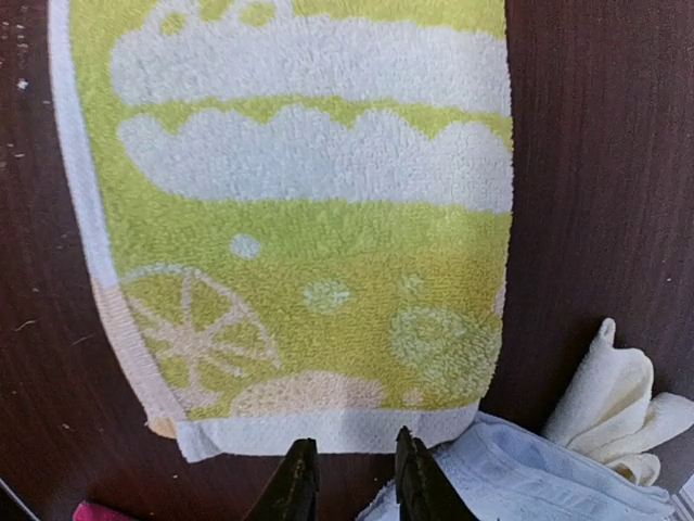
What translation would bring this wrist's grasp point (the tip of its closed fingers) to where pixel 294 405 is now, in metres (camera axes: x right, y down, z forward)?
(-0.021, -0.005, 0.025)

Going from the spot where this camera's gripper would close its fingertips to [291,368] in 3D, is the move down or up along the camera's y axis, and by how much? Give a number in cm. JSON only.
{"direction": "up", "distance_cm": 2.0}

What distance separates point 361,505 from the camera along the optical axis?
161mm

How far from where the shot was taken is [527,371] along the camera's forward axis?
13.5 cm

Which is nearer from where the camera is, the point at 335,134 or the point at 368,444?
the point at 335,134

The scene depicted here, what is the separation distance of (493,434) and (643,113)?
5.28 inches

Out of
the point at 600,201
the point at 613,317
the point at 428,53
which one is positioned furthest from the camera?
the point at 613,317

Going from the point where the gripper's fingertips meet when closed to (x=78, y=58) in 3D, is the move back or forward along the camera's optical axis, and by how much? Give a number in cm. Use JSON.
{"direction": "back", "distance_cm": 1.8}

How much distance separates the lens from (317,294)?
103 millimetres

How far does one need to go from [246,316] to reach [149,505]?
155 millimetres

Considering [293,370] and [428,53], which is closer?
[428,53]

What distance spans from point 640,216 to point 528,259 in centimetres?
5.6

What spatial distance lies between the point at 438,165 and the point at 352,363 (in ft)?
0.21

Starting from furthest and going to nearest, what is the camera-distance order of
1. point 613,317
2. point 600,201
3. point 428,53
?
1. point 613,317
2. point 600,201
3. point 428,53

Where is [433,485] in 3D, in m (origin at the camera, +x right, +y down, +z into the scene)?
(0.017, 0.048, 0.067)

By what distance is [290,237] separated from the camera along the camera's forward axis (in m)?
0.10

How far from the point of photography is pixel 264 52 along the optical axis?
8.1 centimetres

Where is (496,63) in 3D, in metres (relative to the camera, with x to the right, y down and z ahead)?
(0.040, -0.054, 0.086)

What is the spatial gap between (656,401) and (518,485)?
0.11 meters

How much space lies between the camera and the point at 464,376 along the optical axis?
11.6 cm

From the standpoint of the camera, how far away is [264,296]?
0.337 feet

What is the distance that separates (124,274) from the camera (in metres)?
0.10

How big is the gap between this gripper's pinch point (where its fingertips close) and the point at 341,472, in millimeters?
70

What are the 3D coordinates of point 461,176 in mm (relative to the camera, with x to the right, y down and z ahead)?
(30, -22, 96)

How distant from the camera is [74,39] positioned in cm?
7.1
